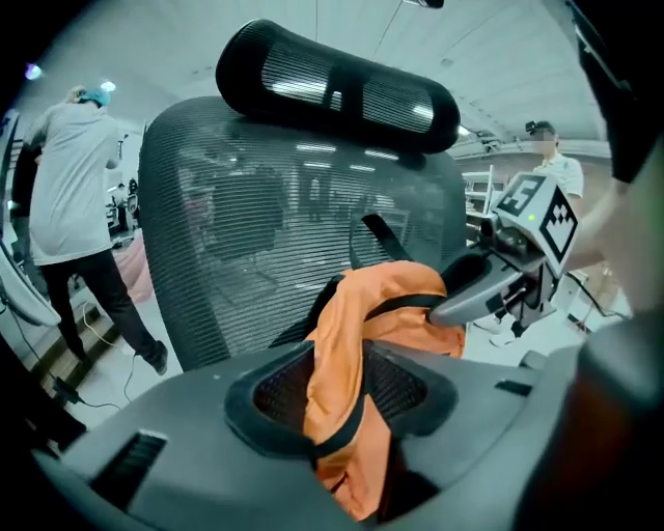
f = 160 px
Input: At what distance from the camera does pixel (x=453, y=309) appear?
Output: 4.9 inches
